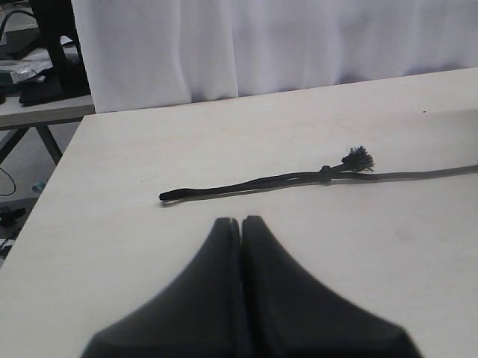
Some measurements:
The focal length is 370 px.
Operator: How far is the knot at x=326, y=174 from the end effector fingertips?
A) 18 cm
B) 35 cm
Robot: B
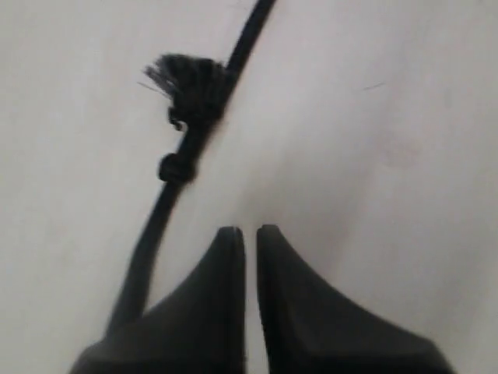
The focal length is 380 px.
Operator: How far is the frayed knot at x=191, y=82 from the end effector fingertips?
A) 12 cm
B) 43 cm
C) 23 cm
Robot: A
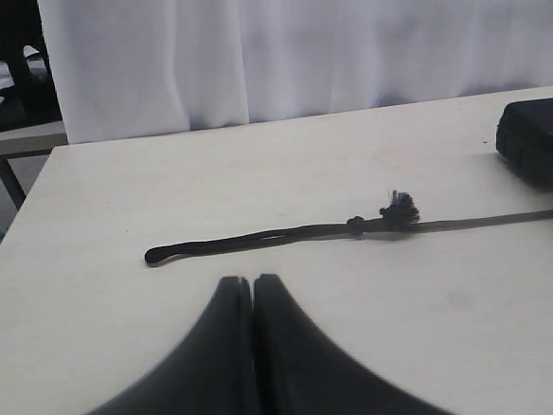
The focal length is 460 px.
Operator: How far is the frayed knot at x=400, y=208 from the end effector fingertips?
A) 17 cm
B) 37 cm
Robot: B
